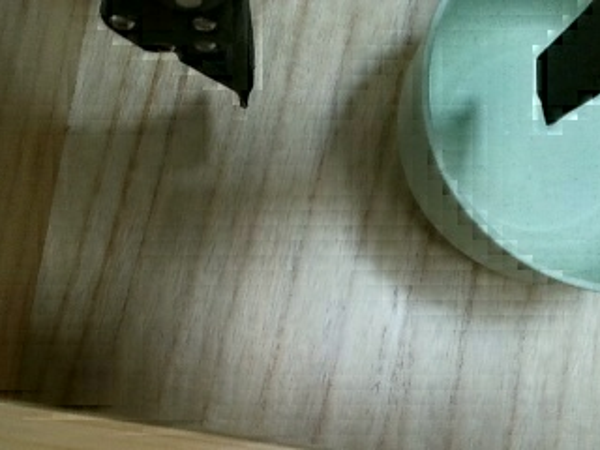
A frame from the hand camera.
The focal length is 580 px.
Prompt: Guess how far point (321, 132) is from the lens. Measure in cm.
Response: Depth: 21.3 centimetres.

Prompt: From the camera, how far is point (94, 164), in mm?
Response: About 202 millimetres from the camera.

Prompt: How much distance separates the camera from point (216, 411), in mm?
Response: Maybe 199 millimetres.

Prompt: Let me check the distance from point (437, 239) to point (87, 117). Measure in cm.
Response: My estimate is 13.3 centimetres.

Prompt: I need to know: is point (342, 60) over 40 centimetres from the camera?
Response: no

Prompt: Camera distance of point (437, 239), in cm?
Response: 21.2 centimetres from the camera.

